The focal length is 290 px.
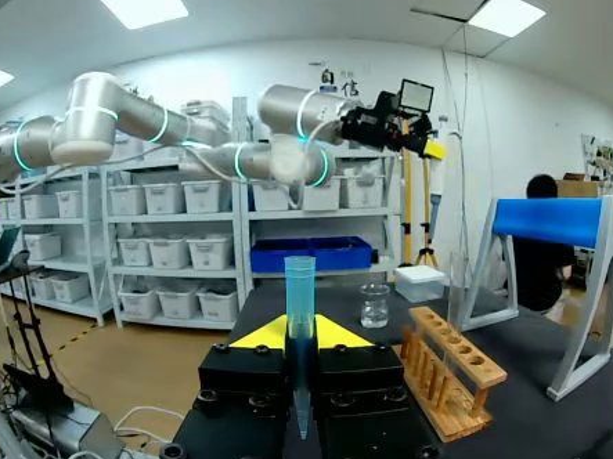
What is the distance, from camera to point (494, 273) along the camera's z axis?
255.8cm

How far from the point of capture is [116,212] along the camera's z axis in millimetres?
2006

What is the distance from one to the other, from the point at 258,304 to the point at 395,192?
1.791m

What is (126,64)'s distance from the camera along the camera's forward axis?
236.5cm

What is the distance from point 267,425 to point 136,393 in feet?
5.853

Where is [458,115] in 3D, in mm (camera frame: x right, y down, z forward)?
(1550, -1133, 2509)

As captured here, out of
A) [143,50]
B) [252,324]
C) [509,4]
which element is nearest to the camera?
[252,324]

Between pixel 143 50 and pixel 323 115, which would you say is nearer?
pixel 323 115

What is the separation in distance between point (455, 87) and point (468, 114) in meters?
0.304

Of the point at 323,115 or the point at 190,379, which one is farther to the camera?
the point at 190,379

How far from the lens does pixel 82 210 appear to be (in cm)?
200.8

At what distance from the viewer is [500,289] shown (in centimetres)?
255.3

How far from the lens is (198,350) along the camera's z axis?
187.0cm

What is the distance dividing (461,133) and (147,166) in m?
2.890

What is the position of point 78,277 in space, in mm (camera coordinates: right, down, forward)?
(-2275, 519, 2242)

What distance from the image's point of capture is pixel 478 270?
1.668 ft

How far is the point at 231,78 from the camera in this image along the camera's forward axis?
2.430 m

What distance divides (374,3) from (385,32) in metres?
0.505

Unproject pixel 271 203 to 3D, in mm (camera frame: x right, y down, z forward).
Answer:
(-246, -182, 2063)

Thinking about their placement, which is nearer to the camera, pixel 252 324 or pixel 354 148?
pixel 252 324

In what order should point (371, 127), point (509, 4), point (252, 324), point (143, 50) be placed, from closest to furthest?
point (371, 127), point (252, 324), point (509, 4), point (143, 50)

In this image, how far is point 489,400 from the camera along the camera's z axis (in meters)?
0.289

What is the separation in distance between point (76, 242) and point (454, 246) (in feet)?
12.808
